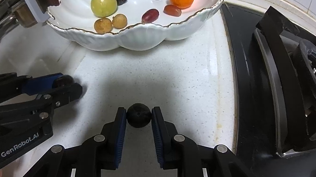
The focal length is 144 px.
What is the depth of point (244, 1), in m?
0.250
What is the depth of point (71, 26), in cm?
20.1
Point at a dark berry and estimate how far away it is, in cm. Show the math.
Location: (139, 115)
Edges: (139, 103), (139, 128)
Apparent size = 128 - 103 = 25 px
True size ~ 2.2 cm
Depth = focal length * true size / apparent size = 144 * 2.2 / 25 = 12.7 cm
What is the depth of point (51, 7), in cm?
18.8
